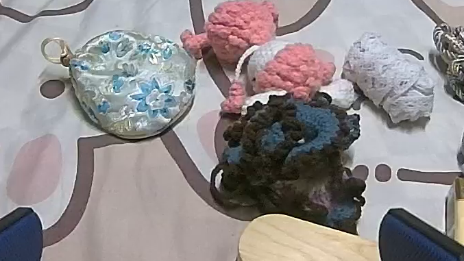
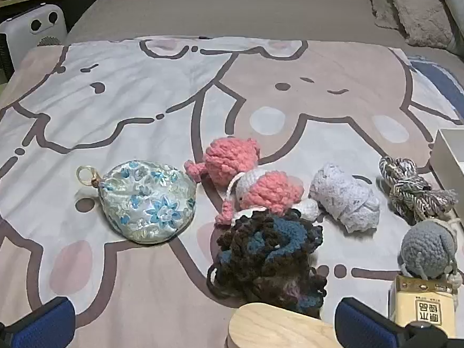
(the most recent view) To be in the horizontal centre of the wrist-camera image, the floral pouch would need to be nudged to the right.
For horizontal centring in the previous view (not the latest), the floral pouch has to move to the right.
